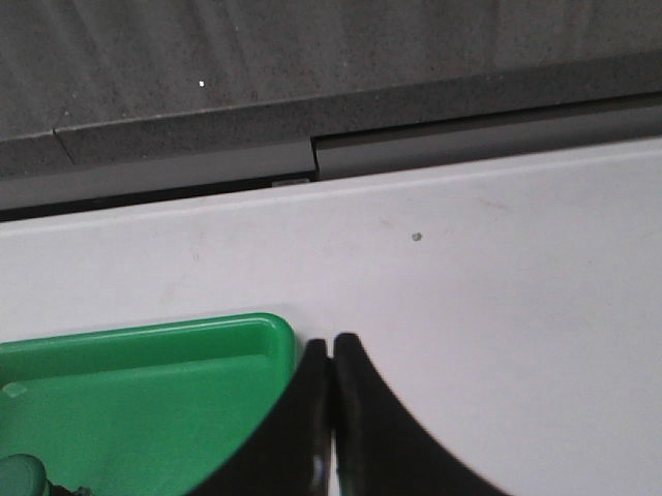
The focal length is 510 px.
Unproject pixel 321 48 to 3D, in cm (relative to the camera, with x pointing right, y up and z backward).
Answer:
(-0.6, 18.7, -50.8)

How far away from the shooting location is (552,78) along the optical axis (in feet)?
1.430

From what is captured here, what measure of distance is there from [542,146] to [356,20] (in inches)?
9.13

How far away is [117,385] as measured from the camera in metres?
0.379

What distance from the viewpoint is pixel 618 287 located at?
382mm

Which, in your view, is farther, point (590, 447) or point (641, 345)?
point (641, 345)

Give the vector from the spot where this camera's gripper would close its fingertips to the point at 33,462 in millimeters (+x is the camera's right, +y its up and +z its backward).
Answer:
(-152, -83, -144)

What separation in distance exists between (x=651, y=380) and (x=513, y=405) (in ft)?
0.293

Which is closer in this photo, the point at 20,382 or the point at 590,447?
the point at 590,447

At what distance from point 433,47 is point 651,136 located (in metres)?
0.230

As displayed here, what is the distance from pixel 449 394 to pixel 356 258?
0.463 ft

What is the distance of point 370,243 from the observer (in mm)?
448

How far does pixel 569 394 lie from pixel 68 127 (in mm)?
457

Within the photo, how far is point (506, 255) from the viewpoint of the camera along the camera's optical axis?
1.372ft

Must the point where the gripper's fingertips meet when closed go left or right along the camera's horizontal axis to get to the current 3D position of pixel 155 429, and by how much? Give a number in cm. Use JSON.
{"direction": "left", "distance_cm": 12.0}

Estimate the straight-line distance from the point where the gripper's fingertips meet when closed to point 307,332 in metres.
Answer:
0.277

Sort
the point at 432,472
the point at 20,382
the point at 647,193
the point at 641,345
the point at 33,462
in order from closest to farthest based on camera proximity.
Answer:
the point at 432,472
the point at 33,462
the point at 641,345
the point at 20,382
the point at 647,193

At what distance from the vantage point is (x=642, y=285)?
0.380 m

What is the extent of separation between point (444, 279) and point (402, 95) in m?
0.164

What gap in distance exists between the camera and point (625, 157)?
0.481 meters

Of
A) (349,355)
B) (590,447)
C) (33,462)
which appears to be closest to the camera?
(349,355)

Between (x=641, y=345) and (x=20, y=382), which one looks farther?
(x=20, y=382)

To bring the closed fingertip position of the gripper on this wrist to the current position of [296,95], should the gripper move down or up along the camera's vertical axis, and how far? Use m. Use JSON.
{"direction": "up", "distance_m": 0.156}

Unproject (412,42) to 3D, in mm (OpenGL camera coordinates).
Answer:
(81, 184, -489)

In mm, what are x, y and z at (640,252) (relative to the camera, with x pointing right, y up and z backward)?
(245, -13, -402)

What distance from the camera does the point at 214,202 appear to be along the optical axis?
1.701 feet

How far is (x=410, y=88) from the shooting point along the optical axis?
440 millimetres
